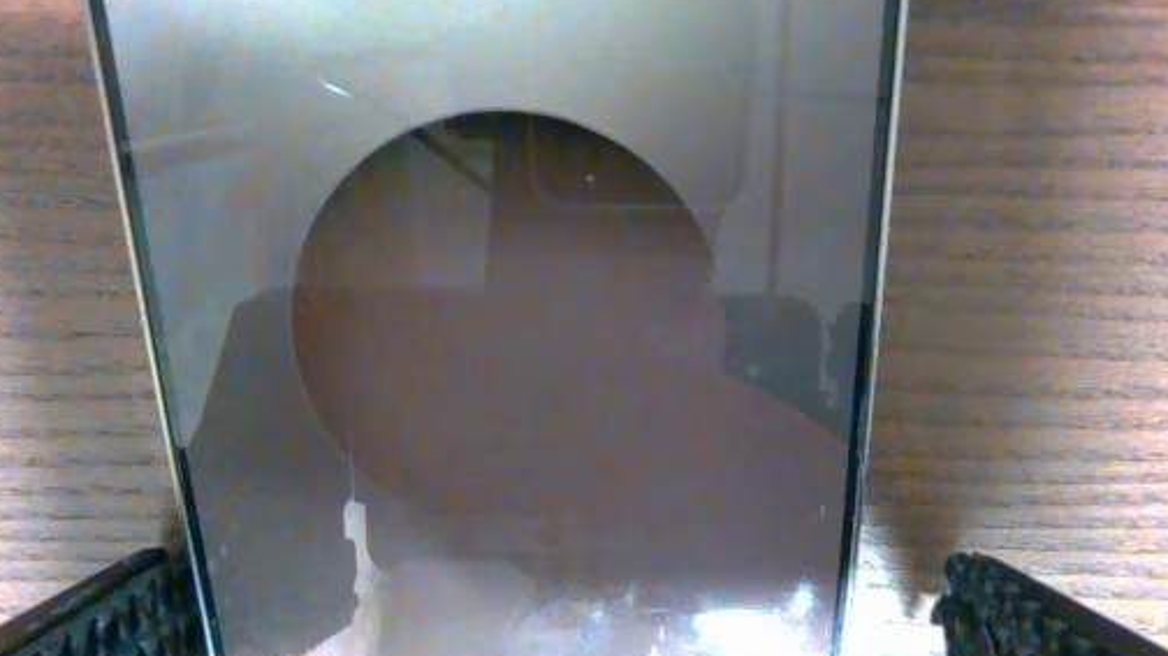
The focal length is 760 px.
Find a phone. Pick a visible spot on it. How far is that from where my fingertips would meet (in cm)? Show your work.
Where the fingertips would meet: at (576, 597), depth ~ 9.5 cm
Phone: at (501, 133), depth ~ 7.4 cm
Ahead = object depth - fingertip depth = 7.4 - 9.5 = -2.1 cm
Right of the fingertips ~ -0.7 cm
Down from the fingertips ~ -5.3 cm
Total distance = sqrt(ahead**2 + right**2 + down**2) = sqrt((-2.1)**2 + (-0.7)**2 + (-5.3)**2) = 5.7 cm
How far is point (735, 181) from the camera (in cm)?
7.6
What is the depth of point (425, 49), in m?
0.071
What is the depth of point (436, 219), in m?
0.077
